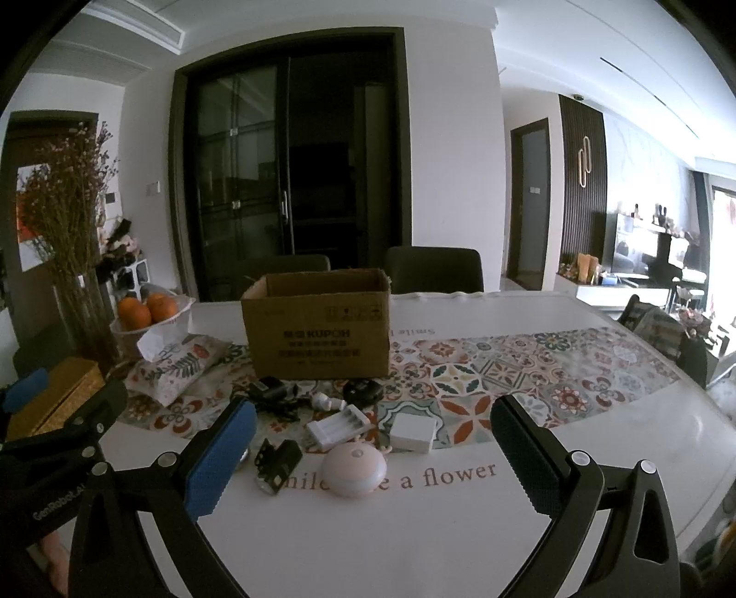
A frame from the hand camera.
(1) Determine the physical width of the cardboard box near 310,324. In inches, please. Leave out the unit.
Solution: 8.8
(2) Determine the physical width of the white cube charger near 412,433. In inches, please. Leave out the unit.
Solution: 2.2
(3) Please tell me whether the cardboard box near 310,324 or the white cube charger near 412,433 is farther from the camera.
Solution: cardboard box
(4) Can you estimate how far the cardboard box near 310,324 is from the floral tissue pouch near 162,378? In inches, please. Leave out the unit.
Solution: 10.8
